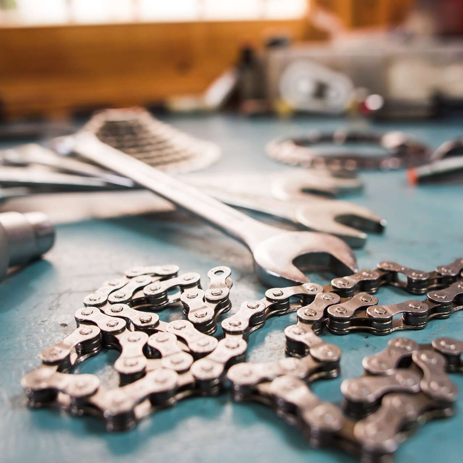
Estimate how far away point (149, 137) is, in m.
0.475
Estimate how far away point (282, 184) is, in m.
0.375
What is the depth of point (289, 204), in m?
0.306
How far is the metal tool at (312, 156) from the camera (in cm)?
48.3
